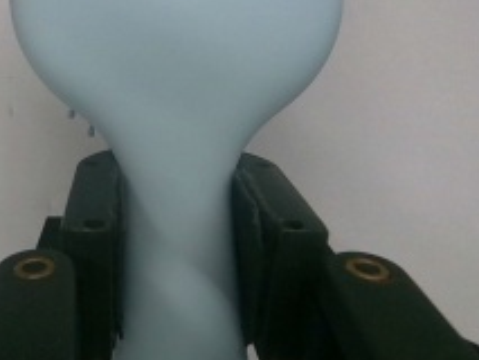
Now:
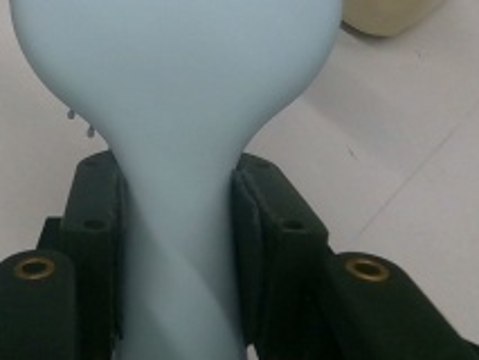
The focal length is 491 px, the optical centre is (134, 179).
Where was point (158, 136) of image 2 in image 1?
moved
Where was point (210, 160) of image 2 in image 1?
moved
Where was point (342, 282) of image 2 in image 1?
on the gripper
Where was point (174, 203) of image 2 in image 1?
moved
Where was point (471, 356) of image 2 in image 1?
on the gripper
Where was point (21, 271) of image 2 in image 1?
on the gripper
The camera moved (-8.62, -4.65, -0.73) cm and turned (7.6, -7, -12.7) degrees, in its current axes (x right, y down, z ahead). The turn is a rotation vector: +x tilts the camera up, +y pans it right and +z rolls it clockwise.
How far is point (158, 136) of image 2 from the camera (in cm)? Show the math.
Match in image 1: it moved, so can't triangulate
Depth by eye: about 9.4 cm
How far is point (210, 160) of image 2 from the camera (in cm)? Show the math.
Match in image 1: it moved, so can't triangulate
Depth by eye: about 9.6 cm
